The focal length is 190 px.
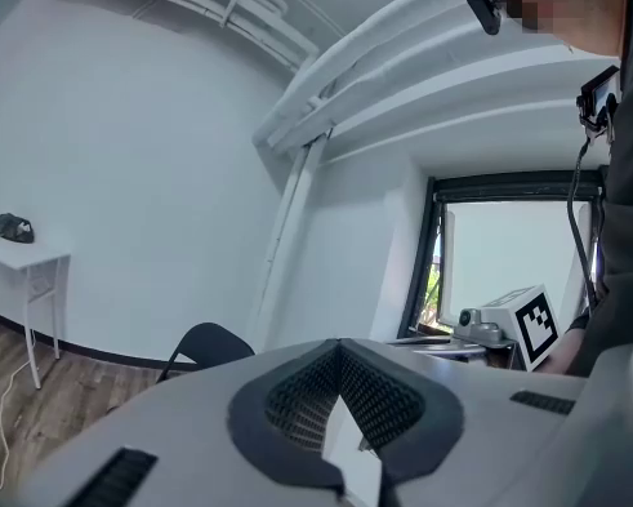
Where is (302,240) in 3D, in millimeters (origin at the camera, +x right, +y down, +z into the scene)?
(-114, -103, 1550)

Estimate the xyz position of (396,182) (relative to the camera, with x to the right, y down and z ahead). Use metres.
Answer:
(0.430, -0.387, 0.957)

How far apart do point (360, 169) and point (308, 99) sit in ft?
1.835

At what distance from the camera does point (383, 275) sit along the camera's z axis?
2.889ft

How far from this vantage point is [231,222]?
1.587 m

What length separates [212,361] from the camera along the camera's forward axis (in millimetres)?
738

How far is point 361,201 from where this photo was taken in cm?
113.6

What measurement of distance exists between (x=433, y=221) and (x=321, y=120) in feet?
3.124

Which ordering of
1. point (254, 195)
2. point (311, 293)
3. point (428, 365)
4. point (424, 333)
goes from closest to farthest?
1. point (428, 365)
2. point (424, 333)
3. point (311, 293)
4. point (254, 195)

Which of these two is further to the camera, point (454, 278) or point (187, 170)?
point (187, 170)

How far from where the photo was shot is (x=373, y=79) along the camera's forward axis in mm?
725

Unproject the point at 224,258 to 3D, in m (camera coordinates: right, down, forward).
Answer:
(-0.772, 0.046, 1.581)

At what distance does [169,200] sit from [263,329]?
1.192 metres

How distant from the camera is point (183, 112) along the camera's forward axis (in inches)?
48.29

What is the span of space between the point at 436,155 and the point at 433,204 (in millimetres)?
295

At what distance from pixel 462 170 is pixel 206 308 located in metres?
2.102

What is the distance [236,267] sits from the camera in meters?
1.645

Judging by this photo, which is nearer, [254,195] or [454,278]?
[454,278]

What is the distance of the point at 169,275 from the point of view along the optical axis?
1.344 meters

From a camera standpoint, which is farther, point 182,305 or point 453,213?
point 182,305

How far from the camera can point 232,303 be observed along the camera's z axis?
164.2cm

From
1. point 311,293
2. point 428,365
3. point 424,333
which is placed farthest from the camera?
point 311,293

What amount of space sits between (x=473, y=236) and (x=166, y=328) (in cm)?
231.4
